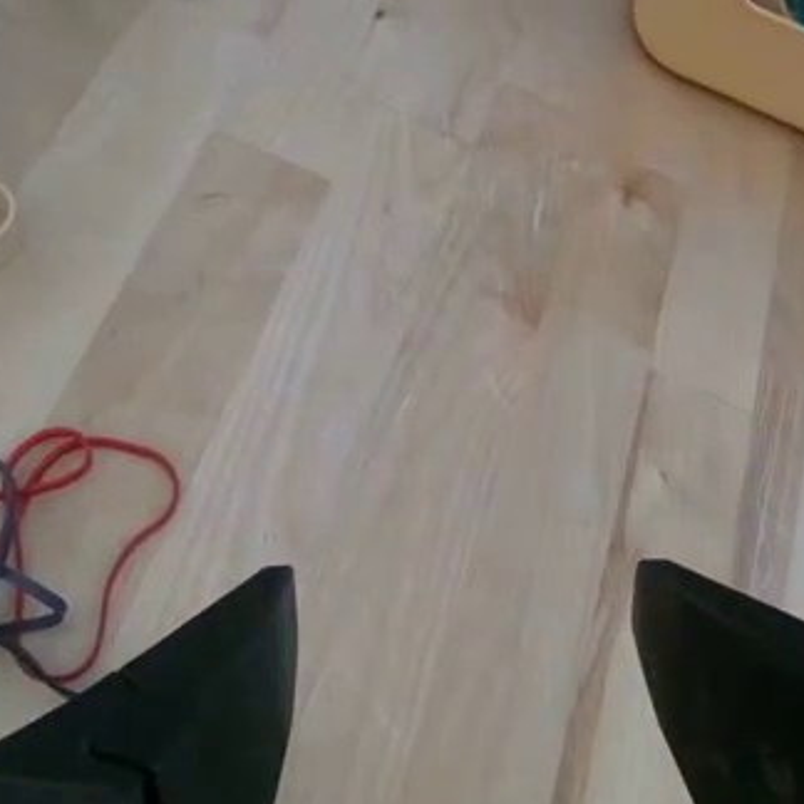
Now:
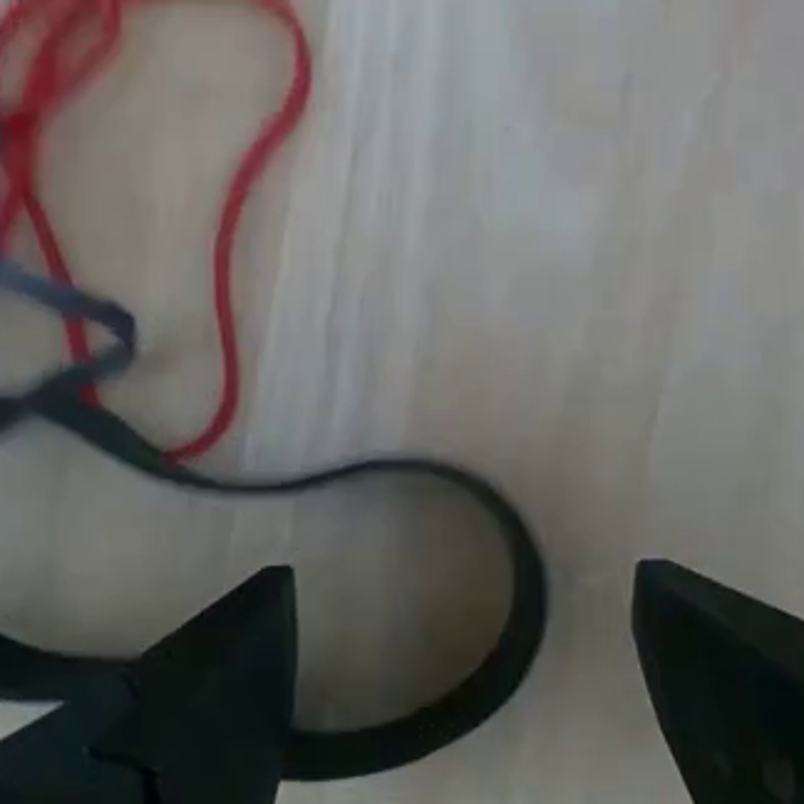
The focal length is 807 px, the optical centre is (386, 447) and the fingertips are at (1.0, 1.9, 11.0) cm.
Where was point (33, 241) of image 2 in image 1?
[13, 554]
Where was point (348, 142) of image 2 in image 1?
[189, 537]
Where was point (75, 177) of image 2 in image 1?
[42, 529]
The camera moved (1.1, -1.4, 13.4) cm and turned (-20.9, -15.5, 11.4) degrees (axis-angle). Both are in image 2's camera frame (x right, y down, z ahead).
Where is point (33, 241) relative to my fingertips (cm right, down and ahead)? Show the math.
In image 1: (13, 554)
Lens distortion: small
Corrected for the turn = (13, 554) rotated by (20.9, 15.5, -11.4) degrees = (251, 305)
Shift in x = 251 - 33 = 218 px
Pixels from centre = 251 - 386 = -135 px
Depth = (focal length × move right - pixels from centre × move ahead) / shift = (807 × 1.1 - (-135) × 13.4) / 218 = (887.7 - (-1809)) / 218 = 2696.7 / 218 = 12.4 cm
Right of the camera = (x - centre x) × depth / focal length = (33 - 386) × 12.4 / 807 = -5.4 cm
Down from the camera = (y - centre y) × depth / focal length = (241 - 447) × 12.4 / 807 = -3.2 cm
From the fingertips = (right, down, depth) - fingertips = (-5.4, -3.2, 12.4) - (1.0, 1.9, 11.0) = (-6.4, -5.1, 1.4) cm
Is that point where the fingertips would close? no
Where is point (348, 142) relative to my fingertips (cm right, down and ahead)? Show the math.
In image 1: (189, 537)
Lens distortion: small
Corrected for the turn = (189, 537) rotated by (20.9, 15.5, -11.4) degrees = (402, 255)
Shift in y = 255 - 142 = 113 px
Pixels from centre = 255 - 447 = -192 px
Depth = (focal length × move down - pixels from centre × move ahead) / shift = (807 × (-1.4) - (-192) × 13.4) / 113 = (-1129.8 - (-2572.8)) / 113 = 1443 / 113 = 12.8 cm
Right of the camera = (x - centre x) × depth / focal length = (348 - 386) × 12.8 / 807 = -0.6 cm
Down from the camera = (y - centre y) × depth / focal length = (142 - 447) × 12.8 / 807 = -4.8 cm
From the fingertips = (right, down, depth) - fingertips = (-0.6, -4.8, 12.8) - (1.0, 1.9, 11.0) = (-1.6, -6.7, 1.8) cm
Is that point where the fingertips would close? no
